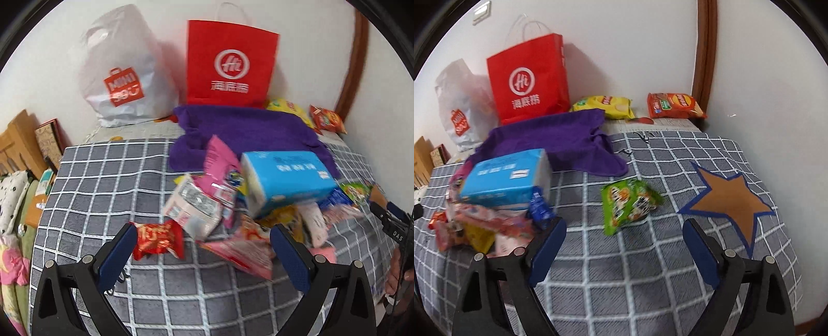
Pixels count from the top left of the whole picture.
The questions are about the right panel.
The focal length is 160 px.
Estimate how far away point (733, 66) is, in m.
0.312
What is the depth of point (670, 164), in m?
0.281
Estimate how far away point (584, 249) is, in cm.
16.9
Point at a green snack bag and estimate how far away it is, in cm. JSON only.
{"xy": [630, 204], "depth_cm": 17.1}
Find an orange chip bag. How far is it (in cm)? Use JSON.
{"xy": [675, 106], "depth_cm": 45.4}
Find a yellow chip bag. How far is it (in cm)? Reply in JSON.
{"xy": [606, 105], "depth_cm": 43.0}
